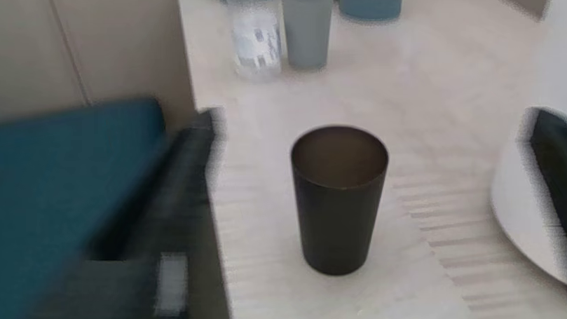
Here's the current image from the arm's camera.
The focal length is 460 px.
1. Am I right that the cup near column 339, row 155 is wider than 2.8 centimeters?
yes
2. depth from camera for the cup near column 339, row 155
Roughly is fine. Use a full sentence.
The cup near column 339, row 155 has a depth from the camera of 0.38 meters.
